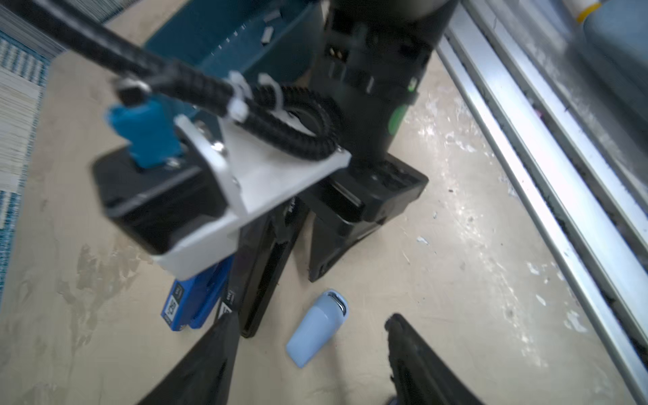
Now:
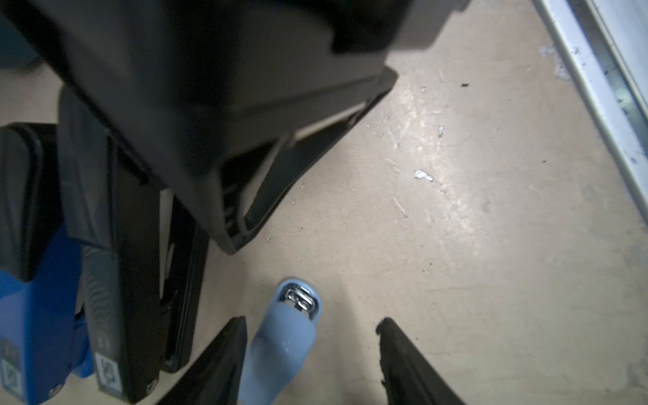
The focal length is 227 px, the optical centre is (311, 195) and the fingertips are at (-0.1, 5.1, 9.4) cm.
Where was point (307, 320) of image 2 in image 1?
[342, 314]
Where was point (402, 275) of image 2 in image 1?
[404, 302]
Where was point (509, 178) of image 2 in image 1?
[478, 251]
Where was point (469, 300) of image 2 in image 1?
[448, 329]
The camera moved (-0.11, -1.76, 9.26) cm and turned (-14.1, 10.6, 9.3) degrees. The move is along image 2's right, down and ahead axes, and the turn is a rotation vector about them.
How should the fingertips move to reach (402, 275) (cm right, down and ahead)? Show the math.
Same point in image 1: (404, 302)
Lens distortion: small, but non-square pixels can throw off triangulation
Depth by eye ≈ 12.6 cm
Right of the camera ≈ 5.1 cm
Down from the camera ≈ 4.2 cm
From the fingertips = (right, down, depth) - fingertips = (5.1, 4.2, 12.6) - (-0.1, 5.1, 9.4) = (5.2, -0.9, 3.2) cm
Between the fingers? no
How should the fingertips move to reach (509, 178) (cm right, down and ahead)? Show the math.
Same point in image 1: (478, 251)
Lens distortion: small
Without the rotation = (478, 251) rotated by (14.1, -10.6, -9.3) degrees = (420, 170)
Shift in x = 420 - 509 = -89 px
Pixels from centre = 420 - 311 = 109 px
Depth = (focal length · move right - pixels from centre · move ahead) / shift = (227 · (-0.11) - 109 · 9.26) / (-89) = (-24.97 - 1009.34) / (-89) = -1034.31 / (-89) = 11.6 cm
Right of the camera = (x - centre x) · depth / focal length = (509 - 311) · 11.6 / 227 = 10.1 cm
Down from the camera = (y - centre y) · depth / focal length = (178 - 195) · 11.6 / 227 = -0.9 cm
From the fingertips = (right, down, depth) - fingertips = (10.1, -0.9, 11.6) - (-0.1, 5.1, 9.4) = (10.2, -6.0, 2.2) cm
Between the fingers? no
